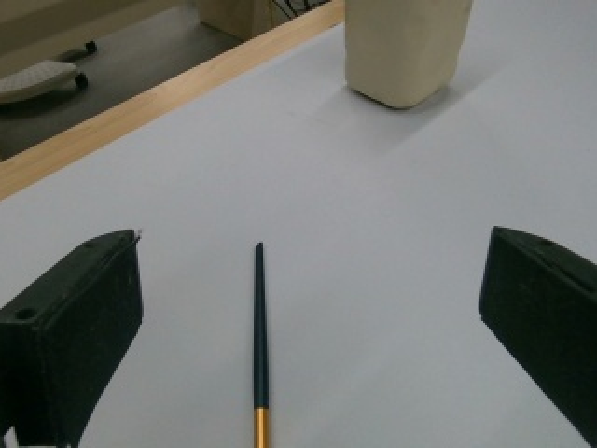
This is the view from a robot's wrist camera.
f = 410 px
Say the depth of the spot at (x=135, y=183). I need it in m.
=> 0.326 meters
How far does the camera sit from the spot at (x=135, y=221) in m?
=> 0.298 meters
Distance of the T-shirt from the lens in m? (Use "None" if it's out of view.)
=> None
